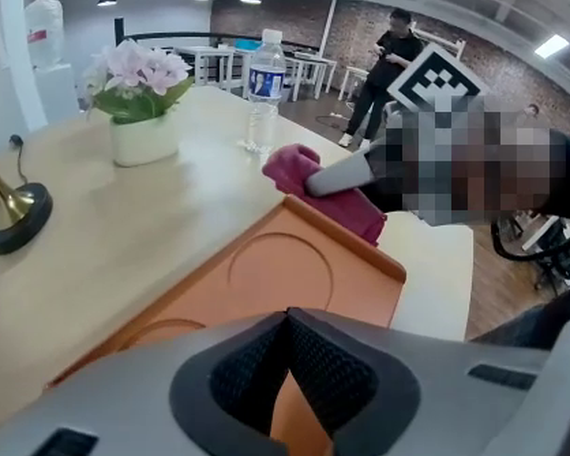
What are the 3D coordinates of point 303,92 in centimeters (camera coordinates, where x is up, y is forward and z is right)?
(284.5, 378.0, 39.2)

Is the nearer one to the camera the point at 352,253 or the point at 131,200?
the point at 352,253

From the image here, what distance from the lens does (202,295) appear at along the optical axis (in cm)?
13.4

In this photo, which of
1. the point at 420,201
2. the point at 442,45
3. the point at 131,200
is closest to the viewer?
the point at 420,201

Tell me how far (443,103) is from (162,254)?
1.031ft

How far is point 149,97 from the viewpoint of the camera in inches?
9.99

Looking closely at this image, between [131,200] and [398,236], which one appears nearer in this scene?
[131,200]

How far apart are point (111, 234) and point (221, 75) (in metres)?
3.880

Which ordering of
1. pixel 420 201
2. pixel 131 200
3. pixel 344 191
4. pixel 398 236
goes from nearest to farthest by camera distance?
pixel 420 201, pixel 344 191, pixel 131 200, pixel 398 236

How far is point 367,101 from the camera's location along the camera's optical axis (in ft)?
6.999

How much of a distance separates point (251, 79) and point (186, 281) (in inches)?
13.17

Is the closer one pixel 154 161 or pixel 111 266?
pixel 111 266

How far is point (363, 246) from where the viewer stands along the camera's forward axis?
0.582ft

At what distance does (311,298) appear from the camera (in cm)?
14.8

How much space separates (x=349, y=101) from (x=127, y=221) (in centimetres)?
509.0

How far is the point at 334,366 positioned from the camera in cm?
6.8

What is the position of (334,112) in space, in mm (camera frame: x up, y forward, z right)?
(2091, 3353, 915)

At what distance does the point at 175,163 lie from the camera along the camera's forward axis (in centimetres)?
33.7

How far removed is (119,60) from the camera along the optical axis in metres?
0.183

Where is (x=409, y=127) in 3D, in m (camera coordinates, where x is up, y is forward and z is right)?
(0.082, 0.144, 0.105)

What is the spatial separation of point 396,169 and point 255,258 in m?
0.146

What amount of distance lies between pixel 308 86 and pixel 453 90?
197.83 inches

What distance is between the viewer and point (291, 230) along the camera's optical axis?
0.186 meters
